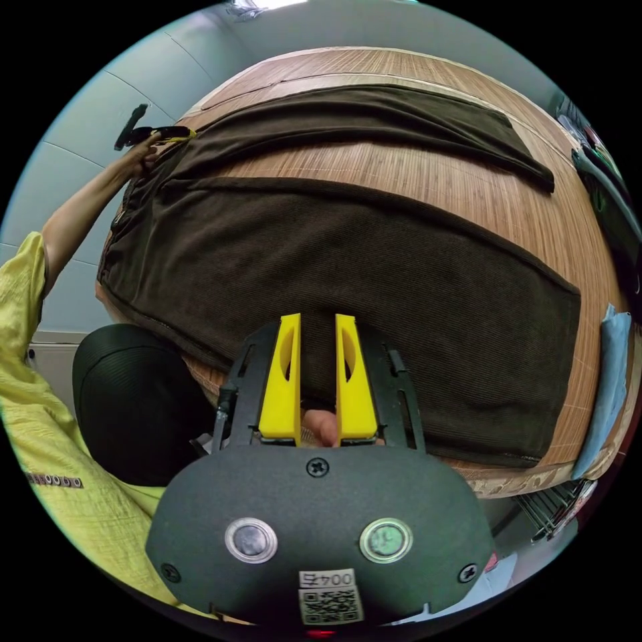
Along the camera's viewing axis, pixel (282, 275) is 205 millimetres out.
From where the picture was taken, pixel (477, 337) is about 156 millimetres away.
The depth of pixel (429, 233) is 174 millimetres.
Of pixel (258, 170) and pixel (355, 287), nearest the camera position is pixel (355, 287).
